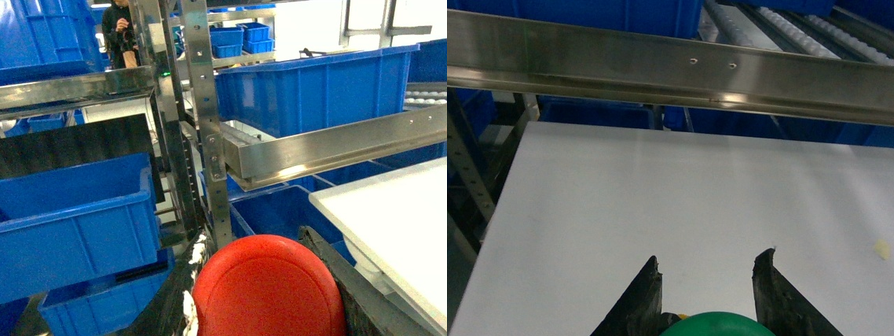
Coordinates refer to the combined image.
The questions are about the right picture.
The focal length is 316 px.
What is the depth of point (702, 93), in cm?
48.0
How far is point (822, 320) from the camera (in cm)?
7.0
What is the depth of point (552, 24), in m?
0.384
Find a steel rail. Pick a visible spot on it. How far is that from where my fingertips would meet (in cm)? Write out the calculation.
Where the fingertips would meet: pixel (707, 266), depth ≈ 10.1 cm
Steel rail: pixel (675, 75), depth ≈ 45.0 cm
Ahead = object depth - fingertip depth = 45.0 - 10.1 = 34.9 cm
Right of the fingertips ≈ -1.5 cm
Down from the fingertips ≈ -19.4 cm
Straight-line distance = √(ahead² + right² + down²) = √(34.9² + (-1.5)² + (-19.4)²) = 40.0 cm
